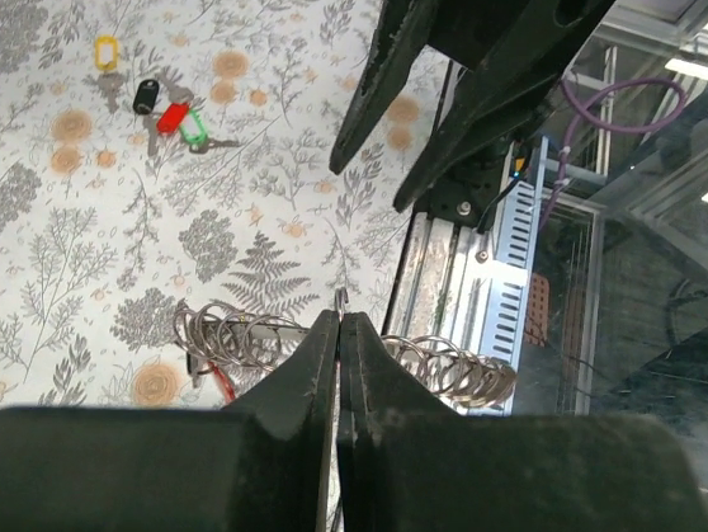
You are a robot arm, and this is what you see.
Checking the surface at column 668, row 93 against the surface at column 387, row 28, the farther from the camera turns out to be the surface at column 668, row 93.
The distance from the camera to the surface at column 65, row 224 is 469 millimeters.
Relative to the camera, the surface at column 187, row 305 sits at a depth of 455 millimeters.
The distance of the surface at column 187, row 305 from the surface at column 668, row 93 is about 639 millimeters.
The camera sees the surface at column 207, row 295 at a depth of 462 millimeters.
